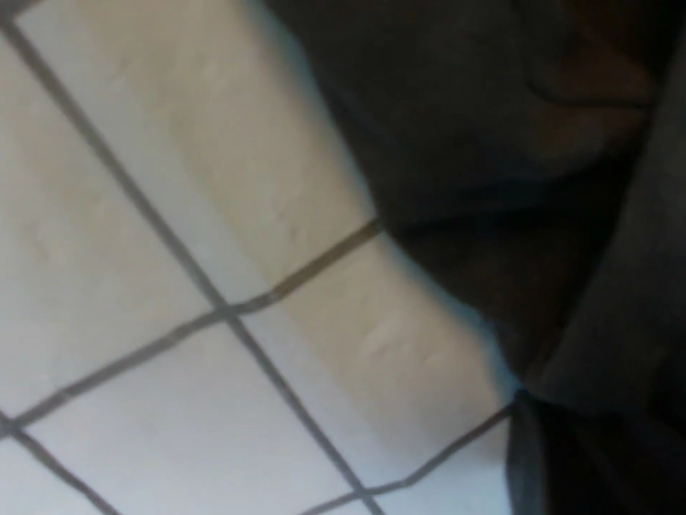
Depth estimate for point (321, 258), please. Relative to the camera, point (321, 258) sits at a depth of 0.100m.
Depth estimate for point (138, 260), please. Relative to the camera, point (138, 260) sits at a depth of 0.095m.
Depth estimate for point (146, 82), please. Relative to the camera, point (146, 82) sits at a depth of 0.084m.
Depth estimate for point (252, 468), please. Relative to the camera, point (252, 468) sits at a depth of 0.117m.
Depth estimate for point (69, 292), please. Relative to the camera, point (69, 292) sits at a depth of 0.095m.
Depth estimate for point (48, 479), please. Relative to the camera, point (48, 479) sits at a depth of 0.110m.
